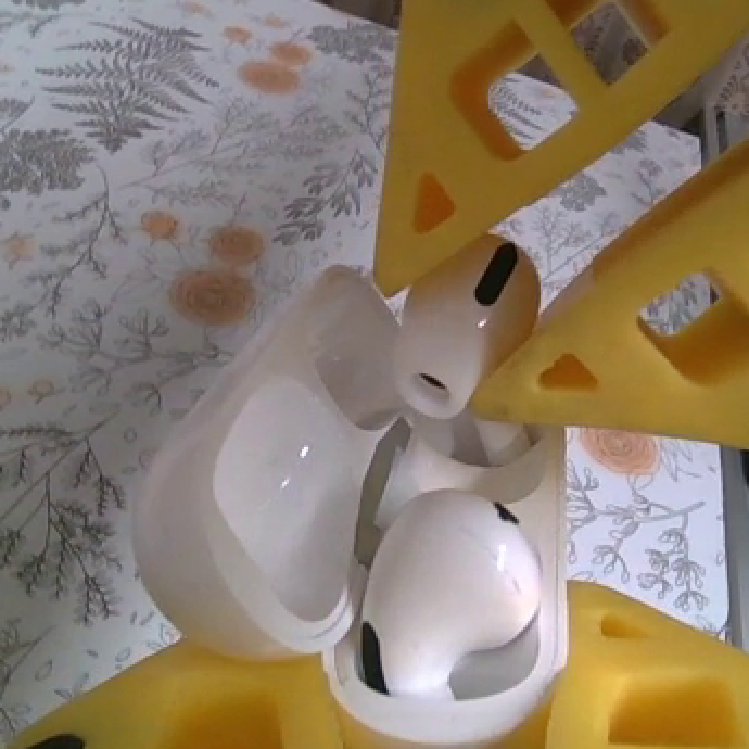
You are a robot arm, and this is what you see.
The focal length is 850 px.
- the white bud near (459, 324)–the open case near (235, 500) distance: 3.3 cm
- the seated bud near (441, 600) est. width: 1.6 cm
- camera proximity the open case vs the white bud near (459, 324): The open case
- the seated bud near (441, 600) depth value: 7.0 cm
